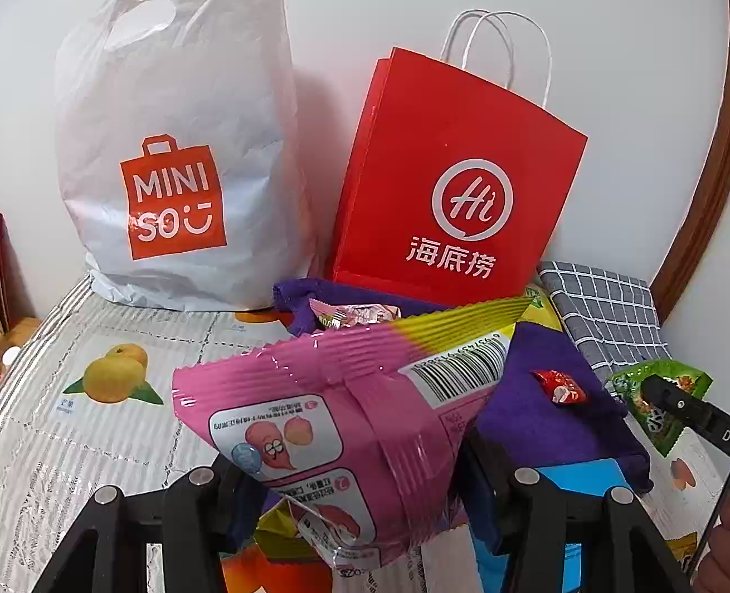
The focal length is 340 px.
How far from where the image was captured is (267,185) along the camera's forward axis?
0.819ft

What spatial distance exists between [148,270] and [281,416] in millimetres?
253

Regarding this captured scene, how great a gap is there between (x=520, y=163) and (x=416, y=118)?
11.2 centimetres

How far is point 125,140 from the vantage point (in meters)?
0.200

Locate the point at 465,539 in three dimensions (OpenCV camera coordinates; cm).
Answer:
(4.9, 11.5, 12.8)

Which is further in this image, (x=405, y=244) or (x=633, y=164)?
(x=633, y=164)

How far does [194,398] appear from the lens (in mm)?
74

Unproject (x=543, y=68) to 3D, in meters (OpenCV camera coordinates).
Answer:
(0.229, -0.300, 0.326)

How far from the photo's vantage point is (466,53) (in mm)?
315

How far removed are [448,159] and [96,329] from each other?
354mm

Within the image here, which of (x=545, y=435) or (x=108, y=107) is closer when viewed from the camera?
(x=108, y=107)

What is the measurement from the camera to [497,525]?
62 mm

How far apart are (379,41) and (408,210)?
0.675 ft

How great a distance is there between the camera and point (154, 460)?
167 mm

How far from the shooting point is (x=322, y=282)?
1.086ft

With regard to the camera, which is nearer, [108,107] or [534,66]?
[108,107]

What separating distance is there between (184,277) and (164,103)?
14.8 centimetres

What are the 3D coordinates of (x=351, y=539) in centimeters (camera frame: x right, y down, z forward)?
(-0.3, 5.8, 6.7)

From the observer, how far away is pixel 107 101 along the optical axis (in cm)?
17.2

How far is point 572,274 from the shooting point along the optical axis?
45.4 cm

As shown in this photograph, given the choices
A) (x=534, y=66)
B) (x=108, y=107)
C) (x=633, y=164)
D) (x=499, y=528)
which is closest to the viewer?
(x=499, y=528)

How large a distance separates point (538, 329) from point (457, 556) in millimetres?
324

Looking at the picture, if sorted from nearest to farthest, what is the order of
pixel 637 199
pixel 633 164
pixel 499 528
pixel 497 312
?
pixel 499 528
pixel 497 312
pixel 633 164
pixel 637 199
